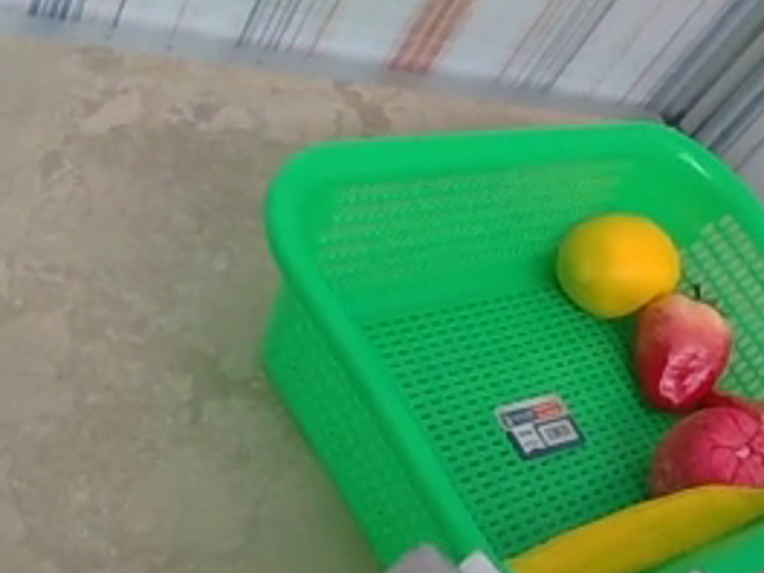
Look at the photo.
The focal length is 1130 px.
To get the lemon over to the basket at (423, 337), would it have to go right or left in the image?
left
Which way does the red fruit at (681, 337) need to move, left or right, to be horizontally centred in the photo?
left
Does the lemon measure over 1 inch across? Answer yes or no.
yes
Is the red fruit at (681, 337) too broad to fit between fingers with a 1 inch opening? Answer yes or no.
yes
